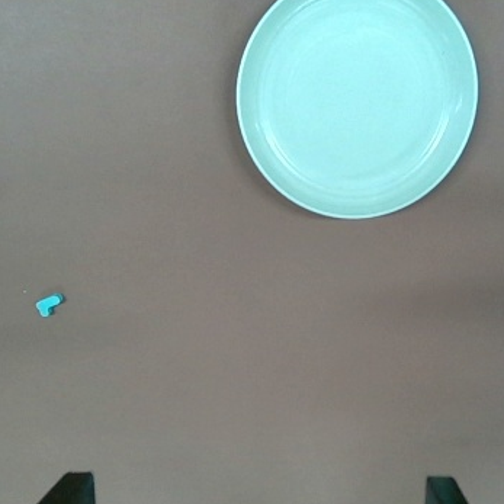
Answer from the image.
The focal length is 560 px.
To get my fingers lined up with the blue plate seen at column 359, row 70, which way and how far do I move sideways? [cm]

right by 6.2

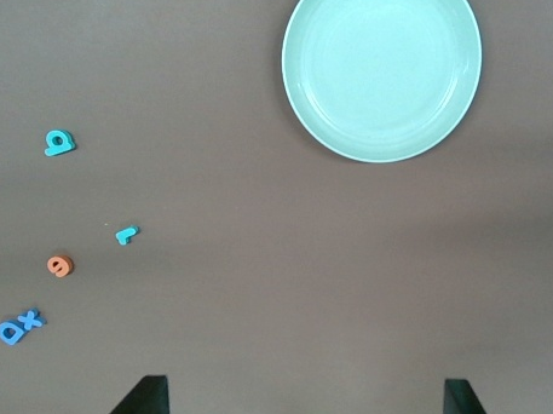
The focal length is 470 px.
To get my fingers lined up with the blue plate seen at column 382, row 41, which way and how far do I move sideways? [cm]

right by 5.6

